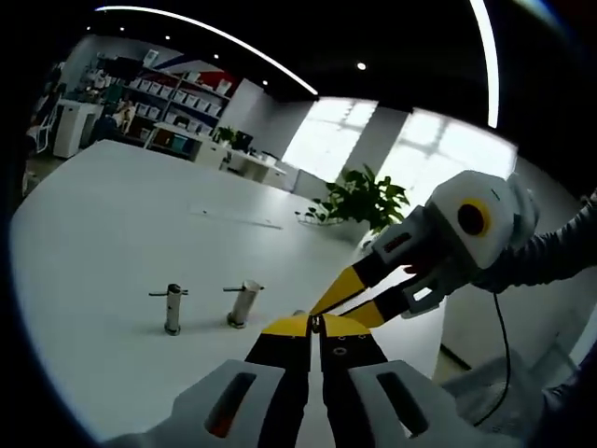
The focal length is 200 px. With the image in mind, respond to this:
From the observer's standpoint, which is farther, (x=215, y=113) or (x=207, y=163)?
(x=215, y=113)

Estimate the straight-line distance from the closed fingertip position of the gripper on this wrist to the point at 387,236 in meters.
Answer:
0.086

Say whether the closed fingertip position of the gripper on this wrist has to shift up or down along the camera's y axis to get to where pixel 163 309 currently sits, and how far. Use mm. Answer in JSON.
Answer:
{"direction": "down", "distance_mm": 33}

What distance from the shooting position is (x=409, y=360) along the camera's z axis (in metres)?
0.279

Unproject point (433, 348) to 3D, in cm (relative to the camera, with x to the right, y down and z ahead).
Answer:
(29.3, 28.8, 34.4)

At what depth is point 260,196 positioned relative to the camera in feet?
2.894

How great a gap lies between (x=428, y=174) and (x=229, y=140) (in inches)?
123.22

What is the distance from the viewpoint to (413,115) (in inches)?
99.45

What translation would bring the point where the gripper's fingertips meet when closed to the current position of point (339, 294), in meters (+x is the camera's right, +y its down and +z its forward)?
(0.017, -0.010, 0.023)

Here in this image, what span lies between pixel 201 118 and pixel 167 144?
109.2cm

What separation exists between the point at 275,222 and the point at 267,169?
292.7 centimetres

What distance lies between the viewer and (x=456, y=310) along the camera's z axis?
68.57 inches

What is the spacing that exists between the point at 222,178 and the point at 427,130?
2.954 m

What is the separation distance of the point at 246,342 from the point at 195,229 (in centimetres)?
26.2

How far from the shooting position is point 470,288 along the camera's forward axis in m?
1.683

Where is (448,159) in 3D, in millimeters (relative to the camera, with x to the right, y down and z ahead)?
(1898, -965, 2142)

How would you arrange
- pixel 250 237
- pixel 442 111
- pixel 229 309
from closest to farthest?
pixel 229 309 → pixel 250 237 → pixel 442 111

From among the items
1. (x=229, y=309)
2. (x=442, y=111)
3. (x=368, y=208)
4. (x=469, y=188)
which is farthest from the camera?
(x=442, y=111)

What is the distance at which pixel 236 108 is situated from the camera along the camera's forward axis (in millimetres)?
4322

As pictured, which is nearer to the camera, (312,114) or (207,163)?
(207,163)

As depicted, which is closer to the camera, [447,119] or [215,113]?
[447,119]

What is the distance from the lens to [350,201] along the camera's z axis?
2.828 feet

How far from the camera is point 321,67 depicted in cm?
328.8

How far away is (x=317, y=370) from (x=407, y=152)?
3048mm

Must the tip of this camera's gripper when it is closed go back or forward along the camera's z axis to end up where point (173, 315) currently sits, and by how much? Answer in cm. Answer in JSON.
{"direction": "forward", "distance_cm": 2.4}

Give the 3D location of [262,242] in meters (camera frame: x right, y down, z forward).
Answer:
(-0.118, 0.032, 0.466)

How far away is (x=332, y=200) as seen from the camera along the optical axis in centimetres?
89.6
